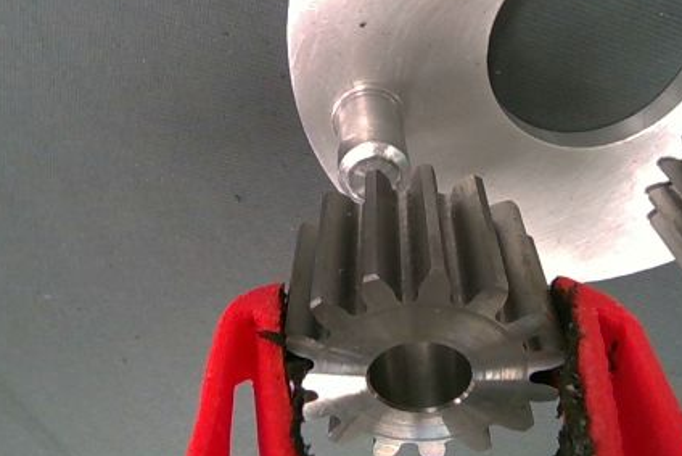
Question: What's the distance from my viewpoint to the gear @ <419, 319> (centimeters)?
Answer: It's 8.2 centimeters away.

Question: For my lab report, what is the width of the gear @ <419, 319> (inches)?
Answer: About 1.4 inches.

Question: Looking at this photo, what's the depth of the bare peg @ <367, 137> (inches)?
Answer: Estimated at 4.9 inches.

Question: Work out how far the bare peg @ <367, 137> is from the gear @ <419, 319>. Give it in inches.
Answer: They're about 1.9 inches apart.

